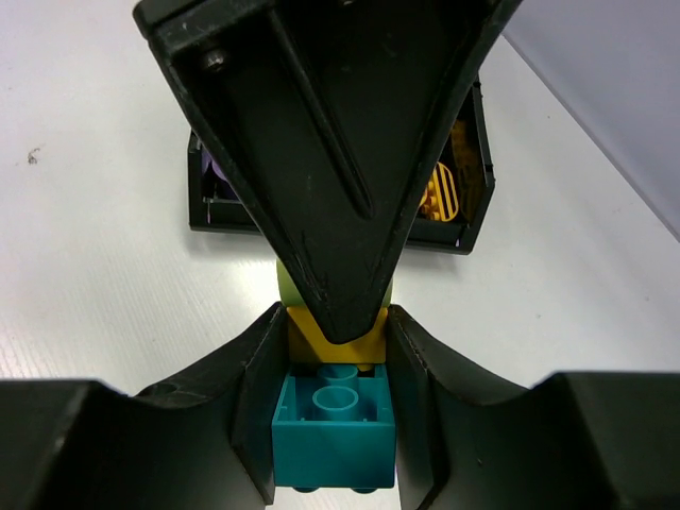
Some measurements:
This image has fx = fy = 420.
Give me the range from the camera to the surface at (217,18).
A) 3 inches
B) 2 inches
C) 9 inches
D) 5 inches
A)

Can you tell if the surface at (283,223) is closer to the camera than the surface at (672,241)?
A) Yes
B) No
A)

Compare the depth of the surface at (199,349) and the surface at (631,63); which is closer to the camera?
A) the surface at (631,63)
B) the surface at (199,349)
B)

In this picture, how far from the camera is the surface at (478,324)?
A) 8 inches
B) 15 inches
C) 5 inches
B)

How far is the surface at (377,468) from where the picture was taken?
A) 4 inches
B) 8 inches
A)

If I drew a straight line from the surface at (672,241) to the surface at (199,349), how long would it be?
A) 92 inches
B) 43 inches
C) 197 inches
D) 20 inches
D)

